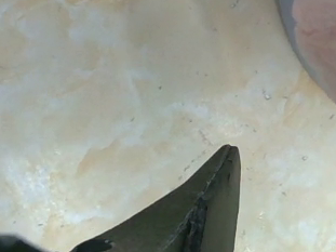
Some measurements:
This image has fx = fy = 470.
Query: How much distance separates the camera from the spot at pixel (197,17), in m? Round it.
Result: Maybe 0.21 m.
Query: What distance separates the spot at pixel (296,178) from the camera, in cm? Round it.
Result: 26 cm, roughly.
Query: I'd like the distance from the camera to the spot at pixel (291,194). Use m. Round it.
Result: Approximately 0.26 m.
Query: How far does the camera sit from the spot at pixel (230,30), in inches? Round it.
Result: Depth: 9 in.
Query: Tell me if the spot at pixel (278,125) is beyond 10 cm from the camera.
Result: yep
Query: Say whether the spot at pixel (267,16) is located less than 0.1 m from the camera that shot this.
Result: nope
